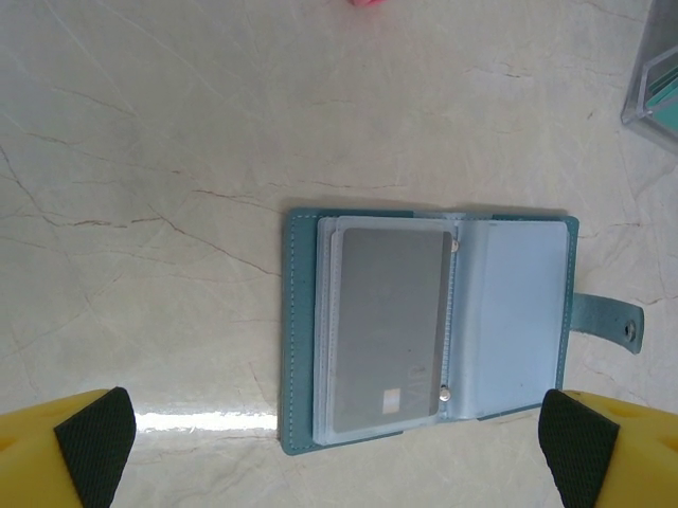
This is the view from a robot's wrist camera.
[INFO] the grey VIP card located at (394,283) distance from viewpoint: 18 cm
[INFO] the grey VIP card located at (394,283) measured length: 9 cm
